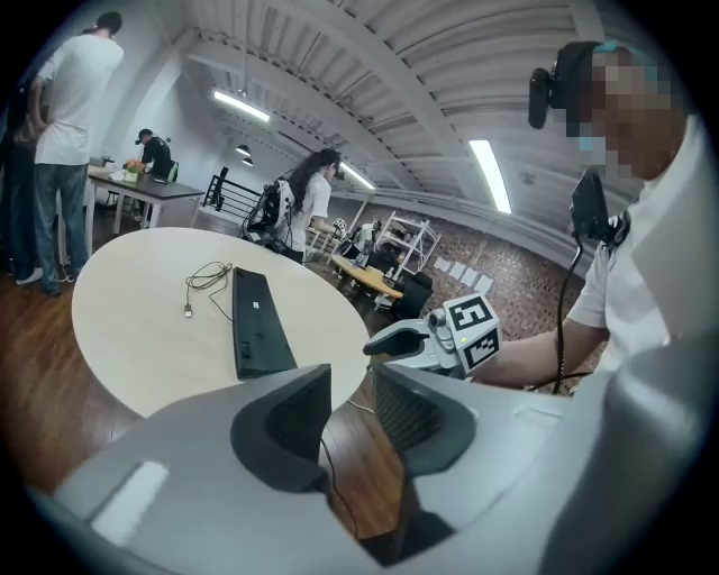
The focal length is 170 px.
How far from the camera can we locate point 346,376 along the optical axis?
366 millimetres

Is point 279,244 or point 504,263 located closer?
point 279,244

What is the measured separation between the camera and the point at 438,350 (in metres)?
0.220

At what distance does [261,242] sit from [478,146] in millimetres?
1746

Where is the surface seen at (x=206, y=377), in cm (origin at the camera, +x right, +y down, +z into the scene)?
(-23.5, 14.6, 19.8)

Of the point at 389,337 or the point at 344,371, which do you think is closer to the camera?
the point at 389,337

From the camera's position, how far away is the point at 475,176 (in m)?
1.826

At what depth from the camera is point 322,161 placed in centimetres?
99.1

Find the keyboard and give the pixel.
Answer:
(256, 320)

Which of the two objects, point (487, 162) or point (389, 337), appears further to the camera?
point (487, 162)

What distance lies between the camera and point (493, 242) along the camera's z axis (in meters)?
2.134

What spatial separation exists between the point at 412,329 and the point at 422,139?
9.389 ft

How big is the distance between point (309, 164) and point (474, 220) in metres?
2.700

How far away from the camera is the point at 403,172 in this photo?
2818mm

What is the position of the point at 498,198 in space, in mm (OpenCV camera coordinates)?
(1480, -910, 1334)

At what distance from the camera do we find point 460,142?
4.790 feet

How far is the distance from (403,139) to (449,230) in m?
1.698

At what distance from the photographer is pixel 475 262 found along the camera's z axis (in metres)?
2.292
